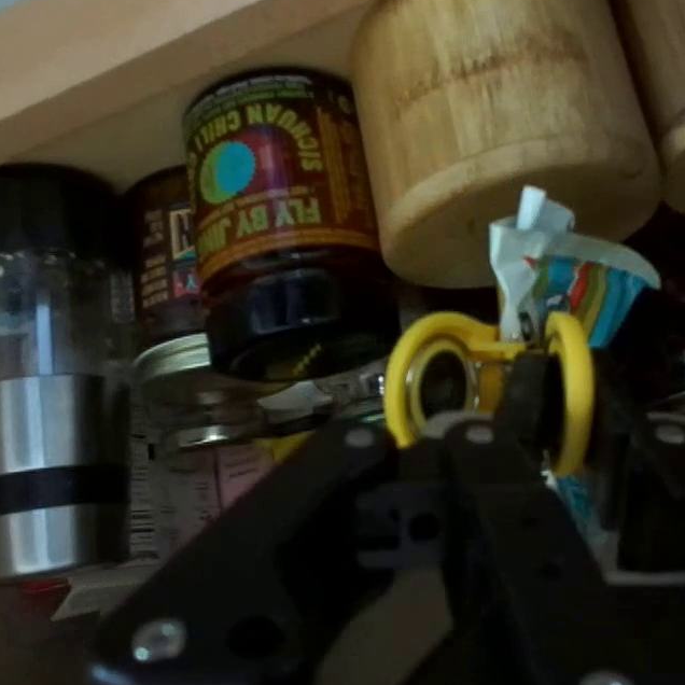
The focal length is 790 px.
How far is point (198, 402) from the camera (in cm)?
31.2
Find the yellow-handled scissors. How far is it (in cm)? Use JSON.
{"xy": [489, 350], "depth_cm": 17.1}
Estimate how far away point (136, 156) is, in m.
0.290
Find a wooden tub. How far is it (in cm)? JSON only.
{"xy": [495, 112], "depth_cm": 21.5}
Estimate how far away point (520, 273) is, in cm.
18.0
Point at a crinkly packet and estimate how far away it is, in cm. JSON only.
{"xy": [584, 289], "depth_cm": 18.6}
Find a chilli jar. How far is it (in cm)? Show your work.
Pixel: (287, 165)
Edge pixels: (262, 68), (312, 379)
Span in pixels = √((312 - 262)² + (379 - 68)²) = 315 px
Actual span ≈ 10.5 cm
Depth = focal length · actual span / span in pixels = 790 · 10.5 / 315 = 26.3 cm
